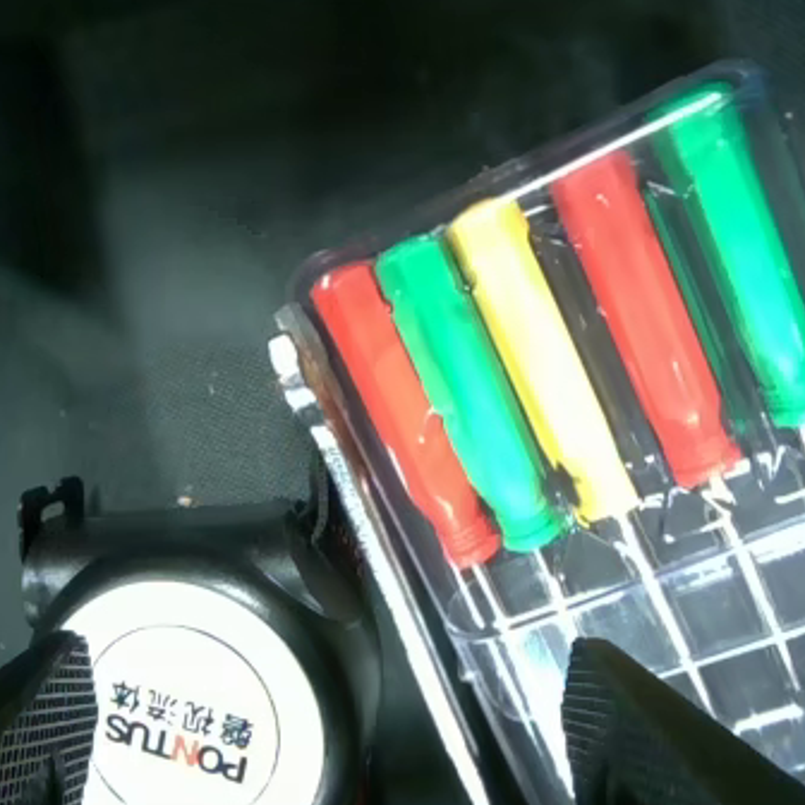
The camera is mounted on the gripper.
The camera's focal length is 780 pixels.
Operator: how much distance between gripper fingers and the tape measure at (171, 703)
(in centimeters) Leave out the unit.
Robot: 3
